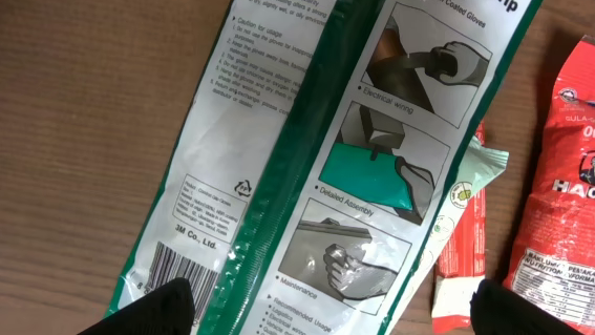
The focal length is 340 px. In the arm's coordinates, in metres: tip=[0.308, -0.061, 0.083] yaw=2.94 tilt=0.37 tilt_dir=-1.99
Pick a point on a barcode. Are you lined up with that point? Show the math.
Barcode: pixel (172, 266)
Where the gripper would land: (317, 243)
Error right in the picture ≈ -0.068 m
Error up in the picture ≈ -0.015 m
Picture right, in the arm's axes = (cos(yaw), sin(yaw)) = (cos(2.94), sin(2.94)) = (-0.980, 0.200)
Picture up, in the arm's axes = (-sin(yaw), cos(yaw)) = (-0.200, -0.980)
Move = error right × picture right + error up × picture up = -0.068 × (-0.980, 0.200) + (-0.015) × (-0.200, -0.980) = (0.070, 0.001) m
New position = tip + move = (0.308, -0.061) + (0.070, 0.001) = (0.378, -0.060) m
Length of the move = √(0.070² + 0.001²) = 0.070 m
Lined up (within 0.02 m)? 0.070 ≥ 0.02, so no
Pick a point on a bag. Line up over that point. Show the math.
Bag: pixel (296, 205)
Where the gripper would land: (317, 243)
Error right in the picture ≈ -0.009 m
Error up in the picture ≈ 0.017 m
Picture right, in the arm's axes = (cos(yaw), sin(yaw)) = (cos(2.94), sin(2.94)) = (-0.980, 0.200)
Picture up, in the arm's axes = (-sin(yaw), cos(yaw)) = (-0.200, -0.980)
Move = error right × picture right + error up × picture up = -0.009 × (-0.980, 0.200) + 0.017 × (-0.200, -0.980) = (0.005, -0.018) m
New position = tip + move = (0.308, -0.061) + (0.005, -0.018) = (0.313, -0.079) m
Length of the move = √(0.005² + (-0.018)²) = 0.019 m
Lined up already (within 0.02 m)? 0.019 < 0.02, so yes
